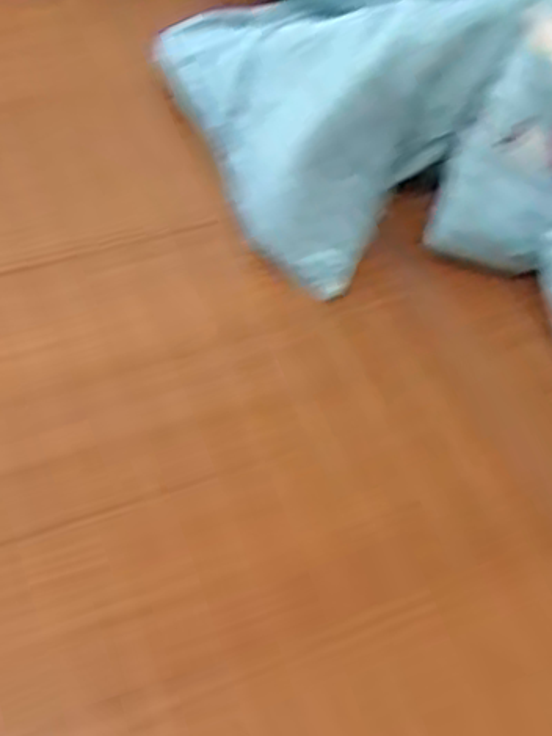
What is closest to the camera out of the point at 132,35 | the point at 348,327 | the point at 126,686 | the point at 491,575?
the point at 126,686

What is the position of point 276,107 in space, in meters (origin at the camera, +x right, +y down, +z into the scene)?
(0.001, -0.334, 1.216)

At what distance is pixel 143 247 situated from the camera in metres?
1.18

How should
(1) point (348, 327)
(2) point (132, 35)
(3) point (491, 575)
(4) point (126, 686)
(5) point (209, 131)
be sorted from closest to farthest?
(4) point (126, 686)
(3) point (491, 575)
(1) point (348, 327)
(5) point (209, 131)
(2) point (132, 35)

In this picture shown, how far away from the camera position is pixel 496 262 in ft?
3.93

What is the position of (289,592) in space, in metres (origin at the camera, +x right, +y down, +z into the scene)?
(0.012, 0.205, 0.934)

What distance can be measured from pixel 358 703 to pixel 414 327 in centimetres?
44.2

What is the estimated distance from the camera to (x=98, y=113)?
133.5 cm

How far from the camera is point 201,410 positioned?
3.349 ft

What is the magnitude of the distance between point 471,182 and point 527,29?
0.19 m

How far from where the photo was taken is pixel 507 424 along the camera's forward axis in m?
1.06

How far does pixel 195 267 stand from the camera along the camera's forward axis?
1.17 metres

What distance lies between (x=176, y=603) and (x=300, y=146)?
55.6 centimetres

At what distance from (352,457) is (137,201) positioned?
44.2 cm

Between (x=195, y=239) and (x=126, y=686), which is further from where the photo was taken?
(x=195, y=239)

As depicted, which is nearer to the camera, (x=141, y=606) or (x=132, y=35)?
(x=141, y=606)

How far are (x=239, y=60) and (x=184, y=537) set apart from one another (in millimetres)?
670

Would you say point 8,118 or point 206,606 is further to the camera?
point 8,118

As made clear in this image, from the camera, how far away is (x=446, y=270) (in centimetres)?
121.4

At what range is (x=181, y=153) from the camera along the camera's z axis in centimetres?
129.5

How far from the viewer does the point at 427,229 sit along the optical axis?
122.4cm

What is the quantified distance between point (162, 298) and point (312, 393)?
21.7 cm

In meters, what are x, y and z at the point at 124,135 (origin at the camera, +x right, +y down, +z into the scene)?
(-0.208, -0.319, 1.301)
